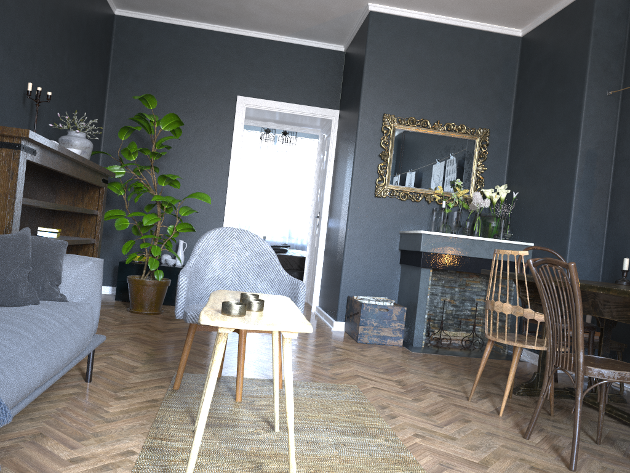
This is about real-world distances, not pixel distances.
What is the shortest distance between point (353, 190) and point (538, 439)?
2.98 m

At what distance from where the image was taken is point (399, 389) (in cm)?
310

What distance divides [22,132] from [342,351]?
2521 mm

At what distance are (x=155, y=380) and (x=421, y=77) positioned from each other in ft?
12.1

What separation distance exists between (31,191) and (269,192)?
7.23 metres

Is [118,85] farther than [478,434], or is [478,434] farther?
[118,85]

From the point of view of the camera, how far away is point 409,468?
1.97 m

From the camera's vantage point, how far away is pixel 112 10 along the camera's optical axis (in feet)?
18.6

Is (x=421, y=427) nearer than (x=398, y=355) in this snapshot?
Yes

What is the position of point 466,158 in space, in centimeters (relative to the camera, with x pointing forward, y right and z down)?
(515, 142, -82)

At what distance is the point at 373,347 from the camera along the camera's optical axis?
4.33m

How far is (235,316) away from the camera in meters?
1.53

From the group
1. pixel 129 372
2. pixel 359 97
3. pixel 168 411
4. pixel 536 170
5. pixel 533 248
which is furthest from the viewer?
pixel 359 97

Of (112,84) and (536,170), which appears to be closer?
(536,170)

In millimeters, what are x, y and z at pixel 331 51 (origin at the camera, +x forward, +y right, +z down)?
(6112, 183, -2169)

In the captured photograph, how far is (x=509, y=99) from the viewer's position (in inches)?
206

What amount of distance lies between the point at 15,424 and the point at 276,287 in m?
1.34

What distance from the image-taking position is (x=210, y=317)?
1487 mm

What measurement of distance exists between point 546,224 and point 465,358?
129 cm

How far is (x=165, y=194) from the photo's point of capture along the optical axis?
5.88 m

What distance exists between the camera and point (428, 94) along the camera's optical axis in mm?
5106

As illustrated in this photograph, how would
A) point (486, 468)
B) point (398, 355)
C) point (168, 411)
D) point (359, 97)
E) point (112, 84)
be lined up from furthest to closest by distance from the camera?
point (112, 84)
point (359, 97)
point (398, 355)
point (168, 411)
point (486, 468)

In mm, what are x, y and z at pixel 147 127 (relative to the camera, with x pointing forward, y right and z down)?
(4806, -1472, -1039)
